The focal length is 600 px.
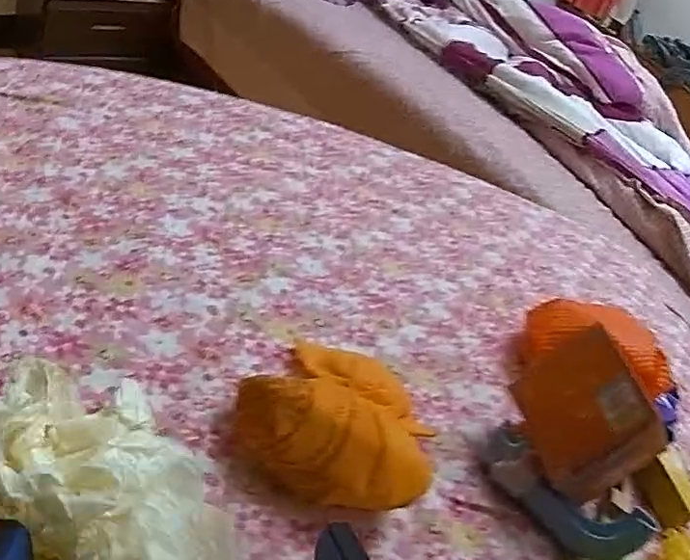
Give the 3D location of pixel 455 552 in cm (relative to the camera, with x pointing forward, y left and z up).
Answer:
(17.2, -3.9, -8.3)

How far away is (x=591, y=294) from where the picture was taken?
375 millimetres

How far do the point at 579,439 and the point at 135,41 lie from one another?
1749 mm

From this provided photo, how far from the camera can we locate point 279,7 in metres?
1.309

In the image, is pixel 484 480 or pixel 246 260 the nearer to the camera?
pixel 484 480

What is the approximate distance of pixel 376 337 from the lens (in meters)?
0.237

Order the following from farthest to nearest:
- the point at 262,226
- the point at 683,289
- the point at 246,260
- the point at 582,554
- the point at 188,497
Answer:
the point at 683,289, the point at 262,226, the point at 246,260, the point at 582,554, the point at 188,497

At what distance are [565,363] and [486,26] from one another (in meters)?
1.744

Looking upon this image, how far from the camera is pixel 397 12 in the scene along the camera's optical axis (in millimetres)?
1593

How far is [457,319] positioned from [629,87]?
5.564 ft

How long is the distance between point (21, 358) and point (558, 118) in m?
1.151

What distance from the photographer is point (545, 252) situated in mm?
387

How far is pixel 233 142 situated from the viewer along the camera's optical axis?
31.9 cm

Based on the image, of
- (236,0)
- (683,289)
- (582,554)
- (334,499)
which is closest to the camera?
(334,499)

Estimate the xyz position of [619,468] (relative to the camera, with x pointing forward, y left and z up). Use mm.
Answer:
(192, -103, -61)

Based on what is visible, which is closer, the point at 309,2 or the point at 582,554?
the point at 582,554

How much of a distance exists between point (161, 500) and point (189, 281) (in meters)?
0.117

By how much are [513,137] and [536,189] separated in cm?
21.0

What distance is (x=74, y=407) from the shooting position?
120 millimetres

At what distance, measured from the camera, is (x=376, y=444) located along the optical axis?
0.159 meters

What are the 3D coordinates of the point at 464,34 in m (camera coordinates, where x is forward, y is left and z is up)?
(1.486, -0.352, 0.658)

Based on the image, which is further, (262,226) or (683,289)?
(683,289)

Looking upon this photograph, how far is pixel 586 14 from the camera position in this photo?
10.146 feet
